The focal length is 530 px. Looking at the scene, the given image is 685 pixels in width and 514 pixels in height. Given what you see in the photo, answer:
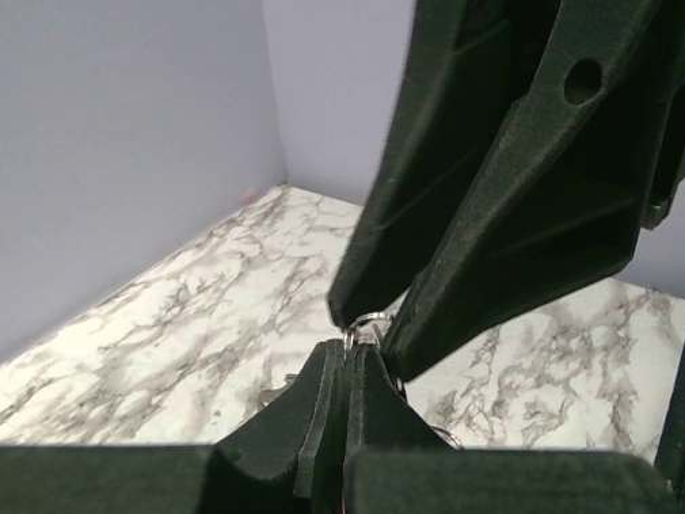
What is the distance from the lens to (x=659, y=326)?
64.1 centimetres

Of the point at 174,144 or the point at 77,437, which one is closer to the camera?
the point at 77,437

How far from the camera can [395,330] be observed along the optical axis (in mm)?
138

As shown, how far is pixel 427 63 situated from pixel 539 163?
4.2 centimetres

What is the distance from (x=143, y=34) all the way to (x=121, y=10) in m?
0.039

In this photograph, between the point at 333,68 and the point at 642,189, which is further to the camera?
the point at 333,68

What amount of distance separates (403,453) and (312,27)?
2.926 feet

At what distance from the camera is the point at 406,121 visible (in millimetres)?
141

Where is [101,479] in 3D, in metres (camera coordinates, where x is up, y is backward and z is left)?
(-0.014, -0.032, 0.015)

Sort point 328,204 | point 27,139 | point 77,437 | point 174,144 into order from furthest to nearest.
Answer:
point 328,204
point 174,144
point 27,139
point 77,437

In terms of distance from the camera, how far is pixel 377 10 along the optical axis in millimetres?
770

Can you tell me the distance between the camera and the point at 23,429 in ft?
1.926

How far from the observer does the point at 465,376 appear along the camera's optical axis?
0.598 meters

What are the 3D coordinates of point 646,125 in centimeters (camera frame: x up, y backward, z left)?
(3.2, -12.7, -7.4)

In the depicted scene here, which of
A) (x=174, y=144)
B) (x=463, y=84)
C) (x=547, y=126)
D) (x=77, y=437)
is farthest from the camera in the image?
(x=174, y=144)

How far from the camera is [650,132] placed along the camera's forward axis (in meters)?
0.127

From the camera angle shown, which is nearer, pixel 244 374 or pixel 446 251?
pixel 446 251

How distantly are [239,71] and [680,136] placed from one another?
820mm

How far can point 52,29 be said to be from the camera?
2.071ft

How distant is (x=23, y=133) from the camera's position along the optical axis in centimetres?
63.7

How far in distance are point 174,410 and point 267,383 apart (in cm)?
10.6

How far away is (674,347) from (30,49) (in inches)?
32.21

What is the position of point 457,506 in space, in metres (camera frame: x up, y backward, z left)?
(-0.015, -0.030, -0.007)
